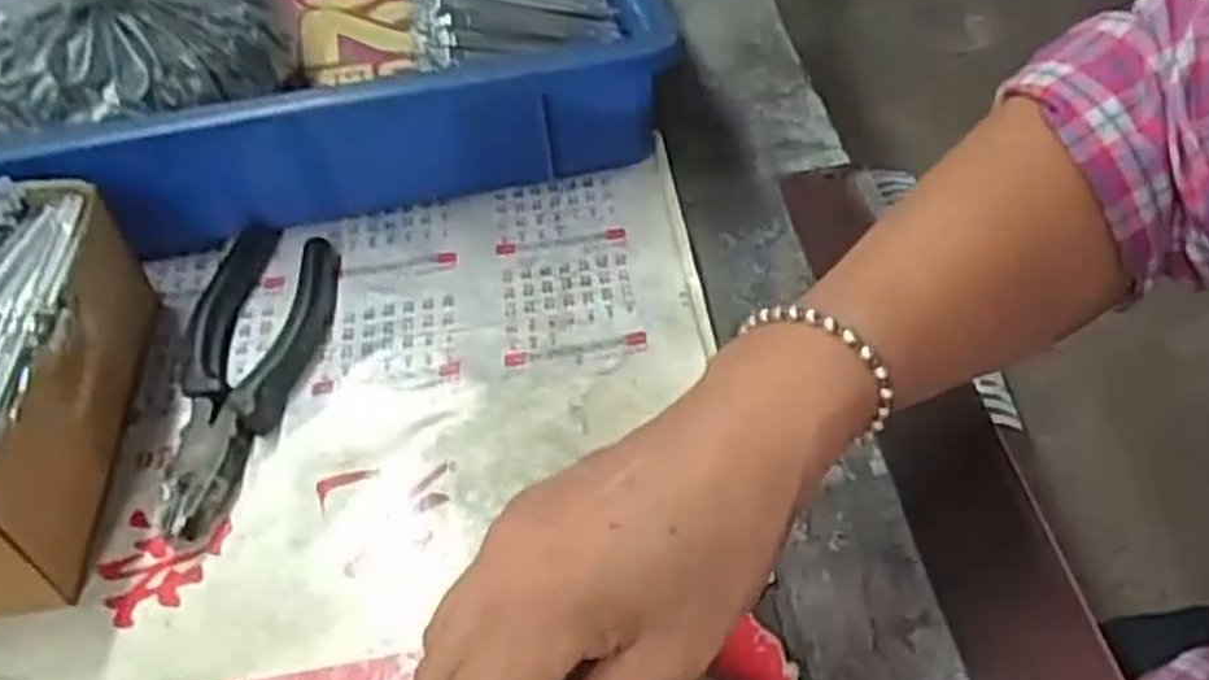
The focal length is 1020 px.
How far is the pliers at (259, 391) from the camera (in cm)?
44.2
